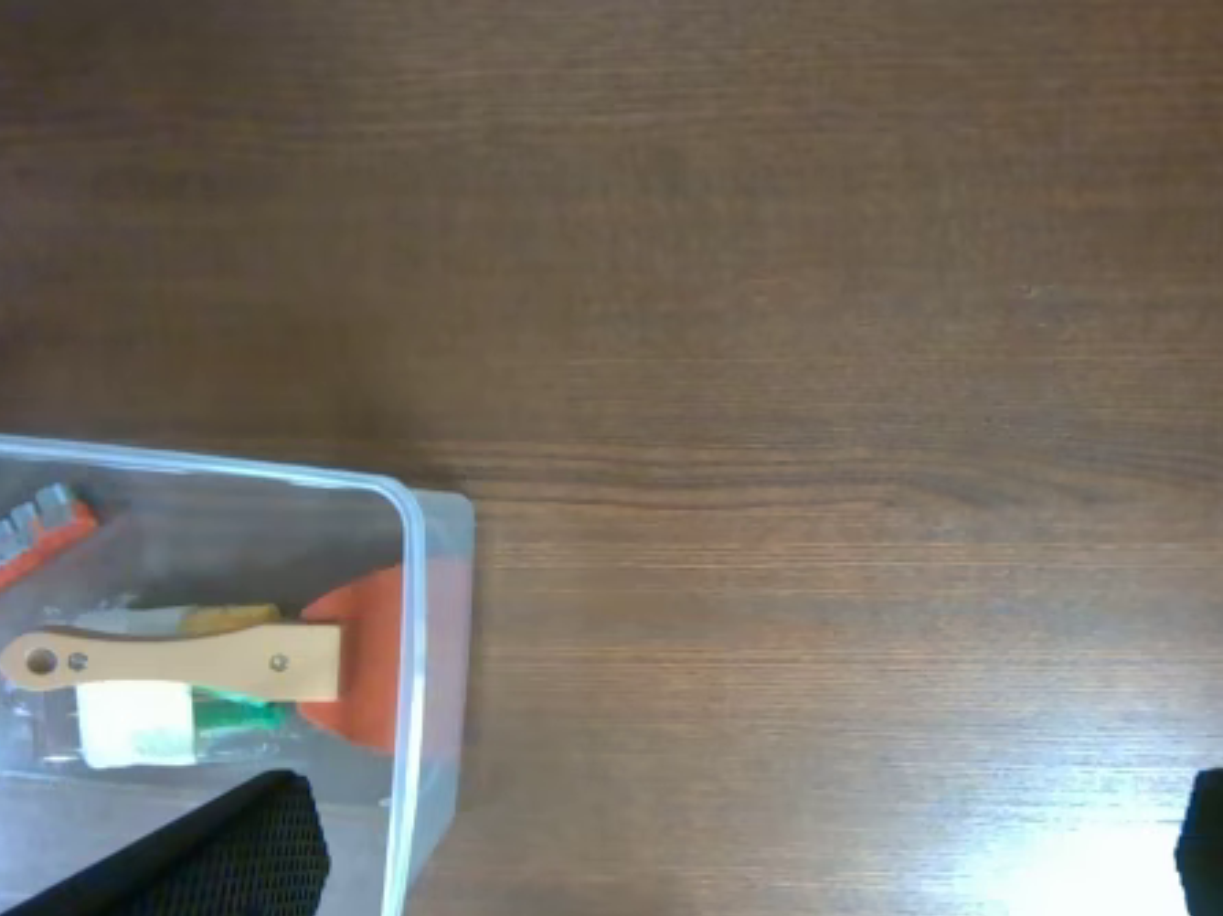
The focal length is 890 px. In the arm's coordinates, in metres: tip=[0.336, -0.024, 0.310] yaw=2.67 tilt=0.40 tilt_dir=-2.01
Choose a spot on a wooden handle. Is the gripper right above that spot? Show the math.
Wooden handle: at (272, 659)
Spot straight below the gripper: (752, 546)
Gap right in the picture ≈ -0.210 m
Gap up in the picture ≈ -0.048 m
Picture right, in the arm's axes = (cos(yaw), sin(yaw)) = (cos(2.67), sin(2.67)) = (-0.891, 0.454)
Picture up, in the arm's axes = (-sin(yaw), cos(yaw)) = (-0.454, -0.891)
Move = gap right * picture right + gap up * picture up = -0.210 * (-0.891, 0.454) + (-0.048) * (-0.454, -0.891) = (0.209, -0.053) m
New position = tip + move = (0.336, -0.024) + (0.209, -0.053) = (0.545, -0.077) m
Length of the move = sqrt(0.209^2 + (-0.053)^2) = 0.216 m
Lined up (within 0.02 m)? 0.216 >= 0.02, so no
